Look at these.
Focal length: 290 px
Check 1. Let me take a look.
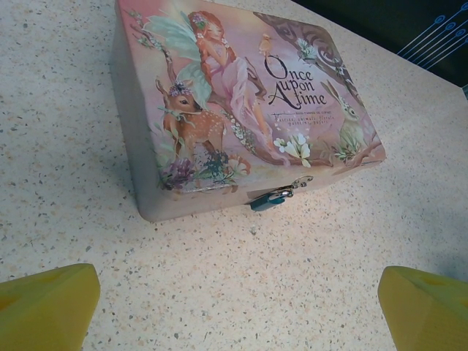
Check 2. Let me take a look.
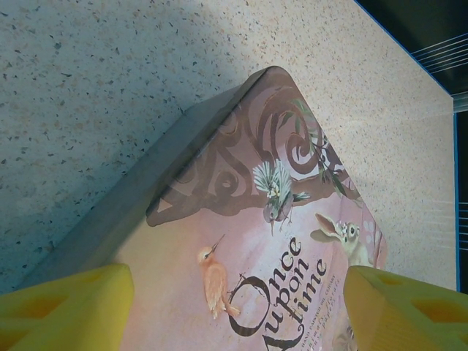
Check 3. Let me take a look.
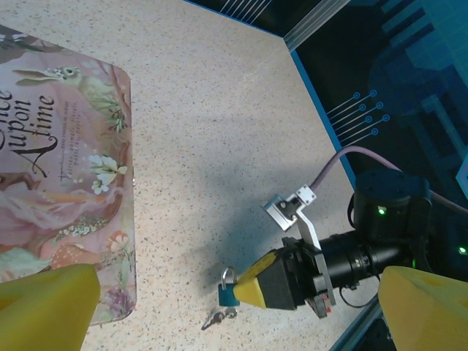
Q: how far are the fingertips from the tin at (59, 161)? ~199 millimeters
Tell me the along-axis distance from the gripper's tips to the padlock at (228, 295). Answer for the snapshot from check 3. ~163 millimeters
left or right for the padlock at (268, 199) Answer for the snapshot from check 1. Right
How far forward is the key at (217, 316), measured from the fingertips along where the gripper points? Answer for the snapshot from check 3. ~166 millimeters
